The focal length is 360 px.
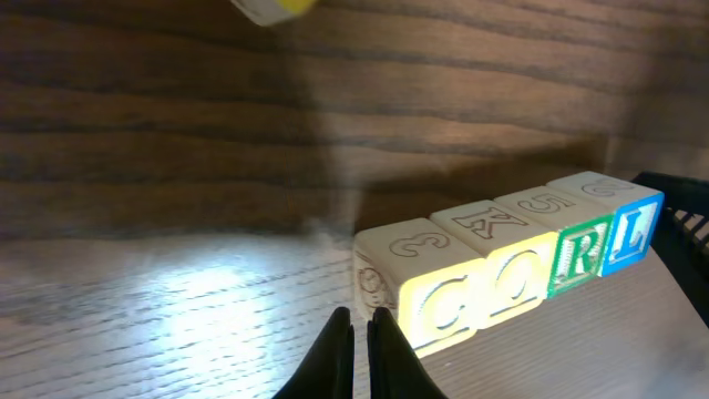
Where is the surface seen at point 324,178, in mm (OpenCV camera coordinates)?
(-10, -6, 107)

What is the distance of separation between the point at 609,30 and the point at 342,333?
0.496 feet

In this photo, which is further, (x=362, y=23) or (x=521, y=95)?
(x=521, y=95)

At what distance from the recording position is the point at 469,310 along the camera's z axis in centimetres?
10.8

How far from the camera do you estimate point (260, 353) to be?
119mm

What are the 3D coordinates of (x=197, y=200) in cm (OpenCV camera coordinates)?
(-4.2, 0.0, 9.3)

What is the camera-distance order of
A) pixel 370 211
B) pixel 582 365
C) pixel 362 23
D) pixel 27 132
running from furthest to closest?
pixel 582 365 → pixel 370 211 → pixel 362 23 → pixel 27 132

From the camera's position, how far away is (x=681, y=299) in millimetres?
271

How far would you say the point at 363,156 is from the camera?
0.111 m

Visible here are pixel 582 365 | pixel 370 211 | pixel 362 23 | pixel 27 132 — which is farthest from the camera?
pixel 582 365

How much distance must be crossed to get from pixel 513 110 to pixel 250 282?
108mm

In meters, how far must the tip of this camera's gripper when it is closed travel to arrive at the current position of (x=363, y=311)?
0.028

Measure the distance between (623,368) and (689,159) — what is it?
0.164 meters

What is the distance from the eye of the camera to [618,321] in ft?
0.769

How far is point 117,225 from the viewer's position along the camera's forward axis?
8.7 cm

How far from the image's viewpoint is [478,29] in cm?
11.2

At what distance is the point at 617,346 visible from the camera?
24.9 centimetres

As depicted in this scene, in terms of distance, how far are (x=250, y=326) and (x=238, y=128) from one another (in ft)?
0.205

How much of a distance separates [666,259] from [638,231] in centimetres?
3.0

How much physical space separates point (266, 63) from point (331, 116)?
22mm

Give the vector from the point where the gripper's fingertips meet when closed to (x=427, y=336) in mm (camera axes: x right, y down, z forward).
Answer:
(21, 5, 8)

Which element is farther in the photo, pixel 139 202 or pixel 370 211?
pixel 370 211

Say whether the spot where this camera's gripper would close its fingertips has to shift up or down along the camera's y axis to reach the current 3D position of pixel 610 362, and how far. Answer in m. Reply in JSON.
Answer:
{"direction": "down", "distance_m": 0.082}

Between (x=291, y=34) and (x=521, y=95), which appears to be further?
(x=521, y=95)

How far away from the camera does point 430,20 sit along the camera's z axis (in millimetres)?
105

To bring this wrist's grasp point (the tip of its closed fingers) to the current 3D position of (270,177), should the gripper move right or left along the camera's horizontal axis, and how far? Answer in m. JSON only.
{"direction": "left", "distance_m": 0.023}

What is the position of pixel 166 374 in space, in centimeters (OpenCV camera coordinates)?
(-5.7, 5.2, 10.7)
